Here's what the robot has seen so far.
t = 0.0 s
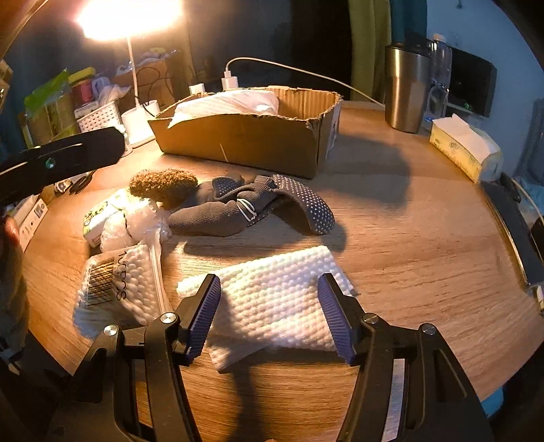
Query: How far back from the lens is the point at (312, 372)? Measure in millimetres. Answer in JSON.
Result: {"estimate_mm": 93}
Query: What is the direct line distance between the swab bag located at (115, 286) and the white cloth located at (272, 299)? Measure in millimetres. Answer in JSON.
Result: {"estimate_mm": 103}
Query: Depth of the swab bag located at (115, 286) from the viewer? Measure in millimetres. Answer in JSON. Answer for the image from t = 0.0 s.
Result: {"estimate_mm": 107}
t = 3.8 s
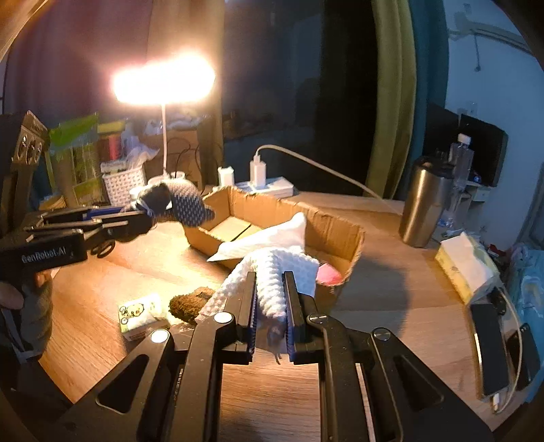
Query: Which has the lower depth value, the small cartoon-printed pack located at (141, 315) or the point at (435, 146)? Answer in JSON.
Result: {"estimate": "small cartoon-printed pack located at (141, 315)"}
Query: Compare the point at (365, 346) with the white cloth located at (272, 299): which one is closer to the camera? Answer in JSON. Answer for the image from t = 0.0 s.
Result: {"estimate": "point at (365, 346)"}
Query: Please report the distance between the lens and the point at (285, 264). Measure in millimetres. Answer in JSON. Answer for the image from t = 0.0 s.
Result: {"estimate_mm": 125}
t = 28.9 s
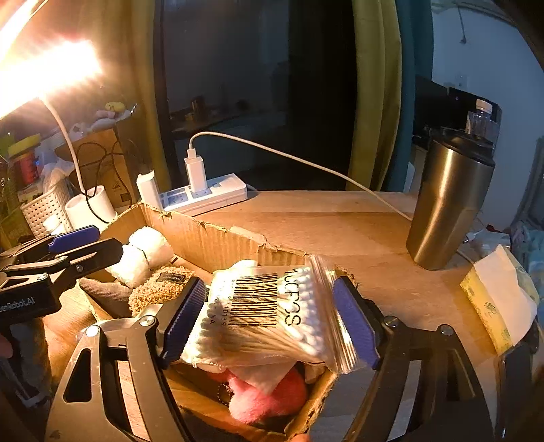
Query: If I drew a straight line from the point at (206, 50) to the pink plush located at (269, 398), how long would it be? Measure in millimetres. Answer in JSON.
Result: {"estimate_mm": 771}
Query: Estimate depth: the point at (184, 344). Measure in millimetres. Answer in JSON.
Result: {"estimate_mm": 79}
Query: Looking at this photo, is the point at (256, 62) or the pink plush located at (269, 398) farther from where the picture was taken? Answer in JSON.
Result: {"estimate": "point at (256, 62)"}
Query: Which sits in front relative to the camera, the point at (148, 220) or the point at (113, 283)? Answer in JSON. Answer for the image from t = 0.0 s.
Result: {"estimate": "point at (113, 283)"}
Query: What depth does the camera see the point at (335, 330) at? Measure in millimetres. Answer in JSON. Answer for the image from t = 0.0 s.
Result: {"estimate_mm": 83}
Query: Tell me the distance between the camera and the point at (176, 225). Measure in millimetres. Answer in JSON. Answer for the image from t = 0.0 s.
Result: {"estimate_mm": 158}
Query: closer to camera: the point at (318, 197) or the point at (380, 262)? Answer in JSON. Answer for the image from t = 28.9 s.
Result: {"estimate": "point at (380, 262)"}
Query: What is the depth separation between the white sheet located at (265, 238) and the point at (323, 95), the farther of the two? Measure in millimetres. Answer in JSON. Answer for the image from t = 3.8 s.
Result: {"estimate_mm": 524}
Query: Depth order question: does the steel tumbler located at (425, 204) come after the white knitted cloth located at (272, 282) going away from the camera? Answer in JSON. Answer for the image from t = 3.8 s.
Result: {"estimate": true}
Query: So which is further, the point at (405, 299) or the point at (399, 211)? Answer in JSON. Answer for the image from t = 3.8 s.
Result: {"estimate": "point at (399, 211)"}
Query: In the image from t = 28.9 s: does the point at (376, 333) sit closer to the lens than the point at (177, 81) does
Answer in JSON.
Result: {"estimate": true}
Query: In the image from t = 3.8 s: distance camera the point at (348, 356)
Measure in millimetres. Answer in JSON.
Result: {"estimate_mm": 55}
